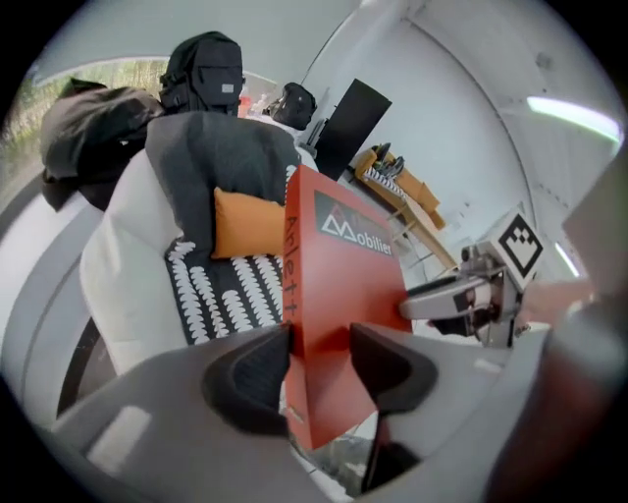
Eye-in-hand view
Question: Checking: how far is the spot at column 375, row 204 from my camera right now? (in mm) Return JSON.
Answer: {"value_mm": 2116}

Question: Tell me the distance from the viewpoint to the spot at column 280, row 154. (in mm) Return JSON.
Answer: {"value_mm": 417}

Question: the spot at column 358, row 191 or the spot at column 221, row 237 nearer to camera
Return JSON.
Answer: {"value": "spot at column 221, row 237"}

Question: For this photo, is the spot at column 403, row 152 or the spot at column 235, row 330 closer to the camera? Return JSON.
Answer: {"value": "spot at column 235, row 330"}

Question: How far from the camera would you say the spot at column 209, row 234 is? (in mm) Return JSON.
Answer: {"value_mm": 332}

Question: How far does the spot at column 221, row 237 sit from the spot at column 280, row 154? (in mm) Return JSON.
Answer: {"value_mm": 312}

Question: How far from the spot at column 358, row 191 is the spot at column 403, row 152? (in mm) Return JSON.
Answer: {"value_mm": 1112}

